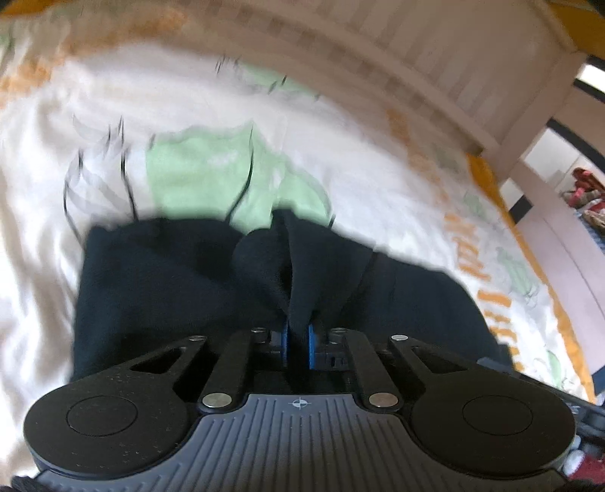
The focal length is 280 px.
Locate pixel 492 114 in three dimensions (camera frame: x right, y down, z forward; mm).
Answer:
(835, -600, 883)

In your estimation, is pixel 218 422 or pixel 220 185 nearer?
pixel 218 422

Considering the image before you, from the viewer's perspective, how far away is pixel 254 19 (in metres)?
0.700

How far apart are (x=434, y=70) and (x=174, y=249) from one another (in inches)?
43.51

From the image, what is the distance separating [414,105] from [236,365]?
1132mm

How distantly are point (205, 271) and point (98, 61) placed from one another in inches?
18.25

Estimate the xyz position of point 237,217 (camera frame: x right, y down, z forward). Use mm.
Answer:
(-54, -32, 241)

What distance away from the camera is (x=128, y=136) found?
245mm

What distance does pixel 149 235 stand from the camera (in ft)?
0.528

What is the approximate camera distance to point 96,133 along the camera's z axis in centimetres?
21.9

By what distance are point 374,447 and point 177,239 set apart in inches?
6.50

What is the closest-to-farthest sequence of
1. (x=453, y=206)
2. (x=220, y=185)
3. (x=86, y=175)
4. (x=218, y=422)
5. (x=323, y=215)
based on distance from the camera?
(x=218, y=422) < (x=86, y=175) < (x=220, y=185) < (x=323, y=215) < (x=453, y=206)

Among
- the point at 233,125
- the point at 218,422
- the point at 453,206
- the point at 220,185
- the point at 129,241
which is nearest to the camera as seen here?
the point at 218,422

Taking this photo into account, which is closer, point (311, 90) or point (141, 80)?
point (141, 80)

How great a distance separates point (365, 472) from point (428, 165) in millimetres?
798

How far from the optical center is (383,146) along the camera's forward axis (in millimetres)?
579

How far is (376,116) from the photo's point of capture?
739 mm

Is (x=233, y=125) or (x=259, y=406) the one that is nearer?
(x=259, y=406)

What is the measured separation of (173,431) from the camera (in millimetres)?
48

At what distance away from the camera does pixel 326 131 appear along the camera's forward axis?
44.1 centimetres

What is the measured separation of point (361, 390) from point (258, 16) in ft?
3.471

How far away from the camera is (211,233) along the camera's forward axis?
19.0 cm

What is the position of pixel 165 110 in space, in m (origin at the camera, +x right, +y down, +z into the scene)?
(-0.174, -0.186, 0.302)
